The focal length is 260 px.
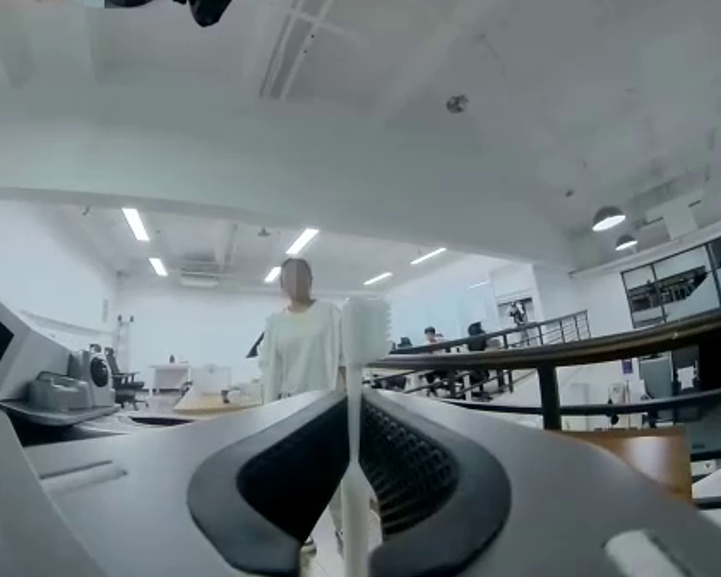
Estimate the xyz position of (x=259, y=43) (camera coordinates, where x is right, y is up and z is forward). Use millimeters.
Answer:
(-781, 1848, 1386)

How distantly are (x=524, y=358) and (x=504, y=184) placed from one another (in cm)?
375.6

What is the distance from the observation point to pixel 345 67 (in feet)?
5.928

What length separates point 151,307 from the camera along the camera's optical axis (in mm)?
5380

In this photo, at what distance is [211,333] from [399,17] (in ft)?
22.808

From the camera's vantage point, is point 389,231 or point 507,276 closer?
point 389,231

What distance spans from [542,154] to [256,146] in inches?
147.12

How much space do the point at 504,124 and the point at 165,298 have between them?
7616mm

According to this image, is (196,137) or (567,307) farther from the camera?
(567,307)

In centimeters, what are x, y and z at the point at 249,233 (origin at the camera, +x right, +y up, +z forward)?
(-211.9, 101.0, 459.8)

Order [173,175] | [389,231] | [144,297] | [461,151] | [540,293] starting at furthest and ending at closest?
[144,297], [540,293], [461,151], [389,231], [173,175]

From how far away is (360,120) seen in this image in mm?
2356

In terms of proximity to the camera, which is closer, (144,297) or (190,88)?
(190,88)

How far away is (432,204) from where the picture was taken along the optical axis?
2.758 meters

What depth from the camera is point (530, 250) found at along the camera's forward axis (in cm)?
389.5

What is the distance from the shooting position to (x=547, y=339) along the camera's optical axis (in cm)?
444.1

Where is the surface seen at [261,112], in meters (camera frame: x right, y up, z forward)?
(-0.882, 1.534, 1.874)

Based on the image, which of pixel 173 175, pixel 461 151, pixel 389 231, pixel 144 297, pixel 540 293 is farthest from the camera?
pixel 144 297

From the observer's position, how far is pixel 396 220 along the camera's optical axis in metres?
2.502

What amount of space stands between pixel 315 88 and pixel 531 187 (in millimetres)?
3738

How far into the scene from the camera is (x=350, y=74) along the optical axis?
1.881m

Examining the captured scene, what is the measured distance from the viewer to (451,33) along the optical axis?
1.484m

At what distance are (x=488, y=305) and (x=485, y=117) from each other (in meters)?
4.118
